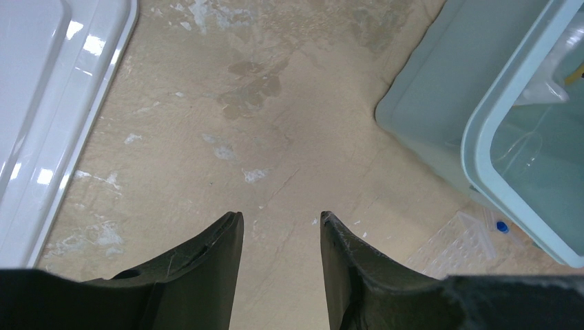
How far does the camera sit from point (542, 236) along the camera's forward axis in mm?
218

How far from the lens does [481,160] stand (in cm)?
17.3

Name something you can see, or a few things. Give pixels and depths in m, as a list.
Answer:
- bin [482, 124]: 0.167 m

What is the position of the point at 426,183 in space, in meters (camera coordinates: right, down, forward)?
(0.160, 0.020, 0.362)

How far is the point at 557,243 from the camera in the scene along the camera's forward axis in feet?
0.747

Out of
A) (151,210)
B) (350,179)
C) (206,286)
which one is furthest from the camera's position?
(350,179)

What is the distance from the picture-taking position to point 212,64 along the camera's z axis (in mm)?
241

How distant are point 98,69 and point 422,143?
0.246 meters

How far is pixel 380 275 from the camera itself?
0.233 feet

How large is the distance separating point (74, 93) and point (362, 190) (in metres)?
0.272

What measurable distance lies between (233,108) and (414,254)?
11.76 inches

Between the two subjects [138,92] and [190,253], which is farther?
[138,92]

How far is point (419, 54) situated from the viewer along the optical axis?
0.284m

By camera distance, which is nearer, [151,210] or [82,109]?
[82,109]

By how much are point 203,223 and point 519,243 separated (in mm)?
490

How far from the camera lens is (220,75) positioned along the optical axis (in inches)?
9.67

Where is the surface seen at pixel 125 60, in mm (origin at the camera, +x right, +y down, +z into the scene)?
(-128, -80, 220)

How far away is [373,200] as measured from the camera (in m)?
0.340
